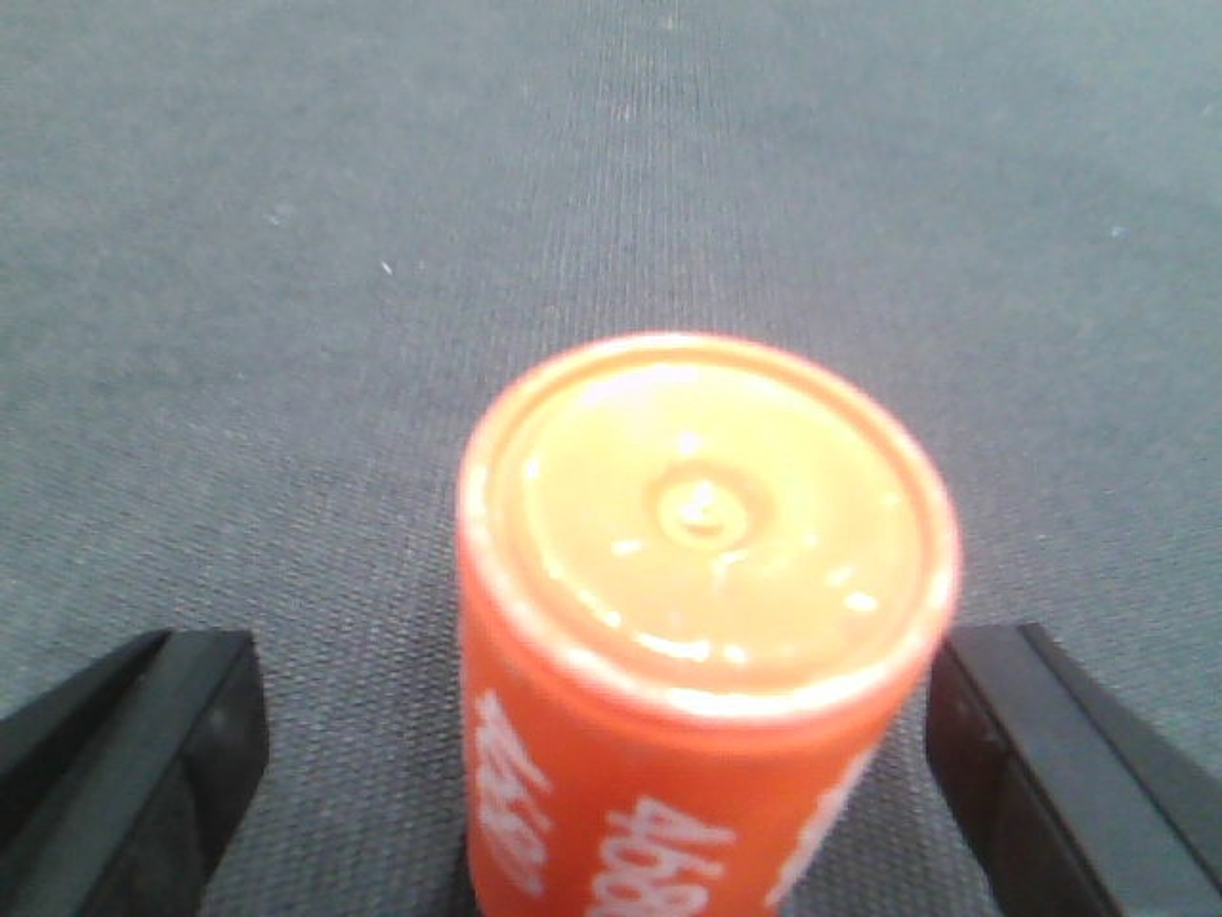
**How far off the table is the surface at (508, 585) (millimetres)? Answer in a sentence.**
Its height is 77 millimeters.

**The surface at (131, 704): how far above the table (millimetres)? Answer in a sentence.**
Its height is 54 millimeters.

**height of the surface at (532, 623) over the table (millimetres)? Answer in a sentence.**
Its height is 77 millimeters.

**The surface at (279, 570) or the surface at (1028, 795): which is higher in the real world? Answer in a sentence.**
The surface at (1028, 795) is higher.

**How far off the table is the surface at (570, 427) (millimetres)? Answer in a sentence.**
Its height is 77 millimeters.

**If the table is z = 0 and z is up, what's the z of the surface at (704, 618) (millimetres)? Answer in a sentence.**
Its height is 79 millimeters.

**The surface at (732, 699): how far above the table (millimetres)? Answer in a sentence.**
Its height is 78 millimeters.

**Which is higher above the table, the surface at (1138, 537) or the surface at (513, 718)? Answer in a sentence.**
It's the surface at (513, 718).

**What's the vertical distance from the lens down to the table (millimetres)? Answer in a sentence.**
The camera is at 144 millimeters.

